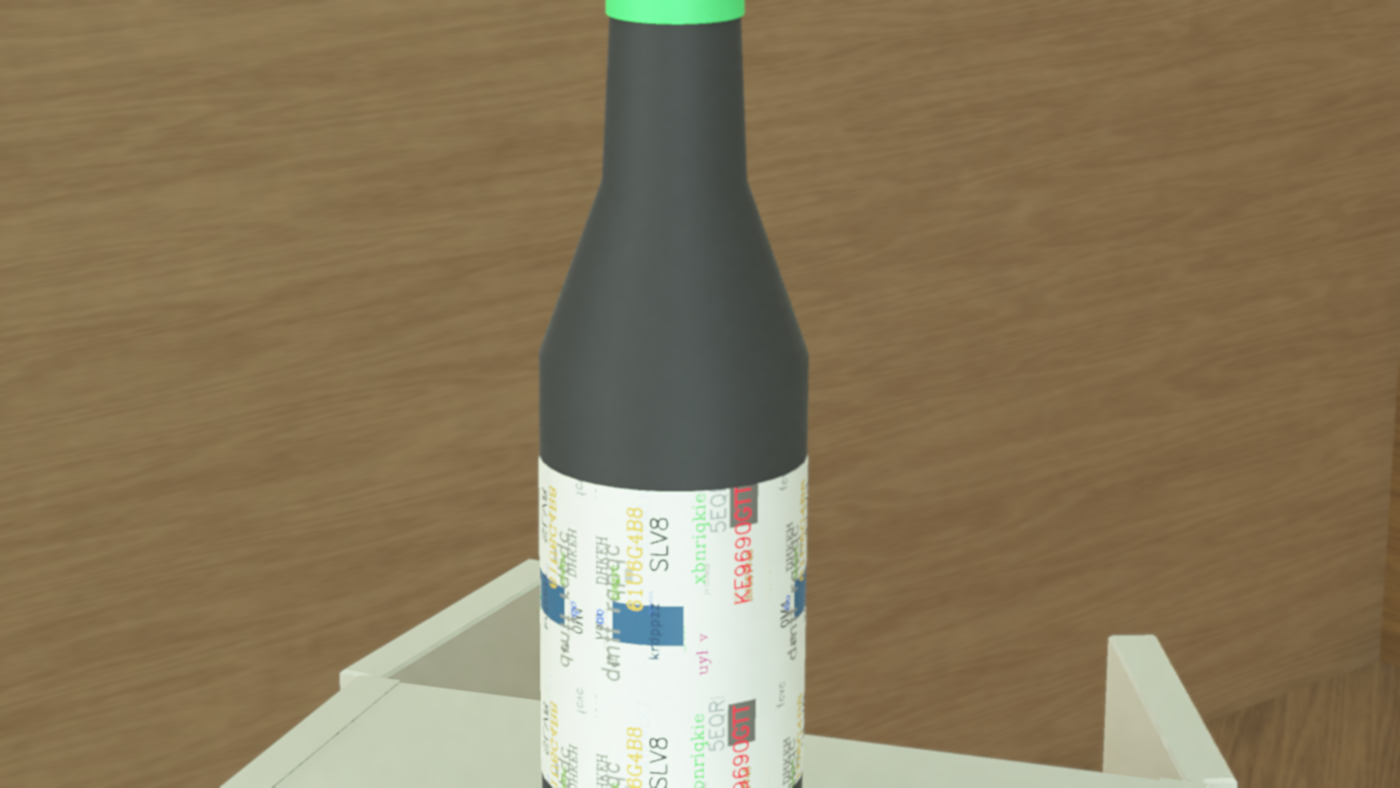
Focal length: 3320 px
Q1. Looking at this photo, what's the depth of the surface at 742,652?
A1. 73 cm

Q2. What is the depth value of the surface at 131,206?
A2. 322 cm

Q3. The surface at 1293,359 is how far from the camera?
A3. 448 cm

